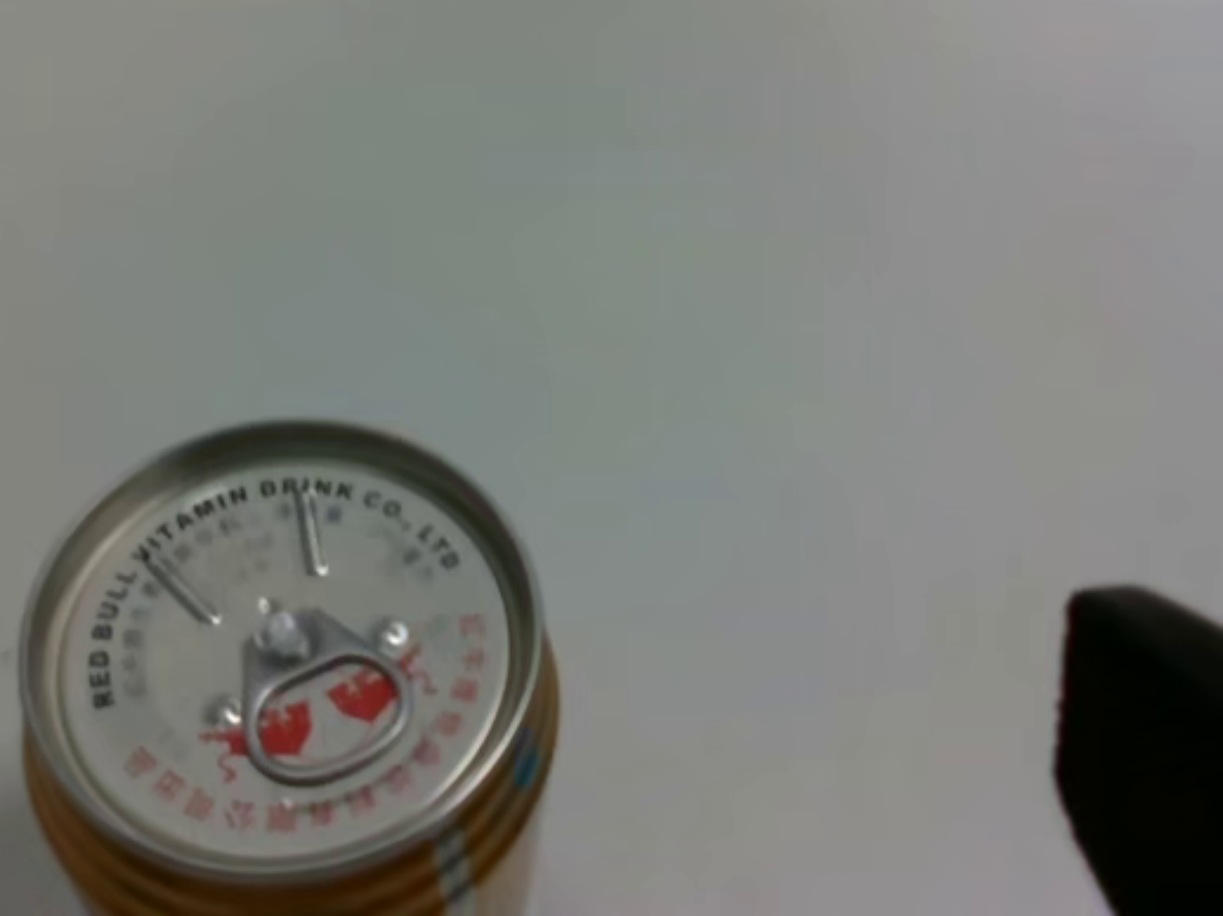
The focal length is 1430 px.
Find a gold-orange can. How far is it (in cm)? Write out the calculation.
Position in the image: (291, 692)
Opposite edges: (22, 669), (556, 669)
Span in the image = 556 - 22 = 534 px
Physical span ≈ 5.8 cm
Depth = focal length · physical span / span in the image = 1430 · 5.8 / 534 = 15.5 cm
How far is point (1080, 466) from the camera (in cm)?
28.6
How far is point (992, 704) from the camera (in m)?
0.255
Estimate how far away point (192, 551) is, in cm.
16.4
